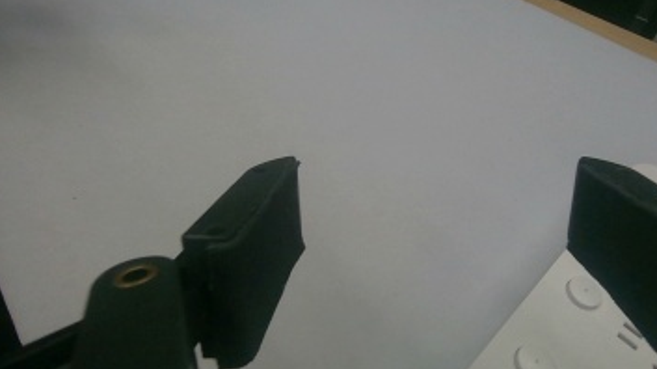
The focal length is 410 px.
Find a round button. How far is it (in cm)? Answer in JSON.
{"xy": [583, 291], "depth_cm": 16.8}
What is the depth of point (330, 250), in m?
0.207
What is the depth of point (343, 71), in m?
0.327
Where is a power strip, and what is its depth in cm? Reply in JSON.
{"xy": [566, 338], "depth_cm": 15.5}
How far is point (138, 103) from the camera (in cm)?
27.2
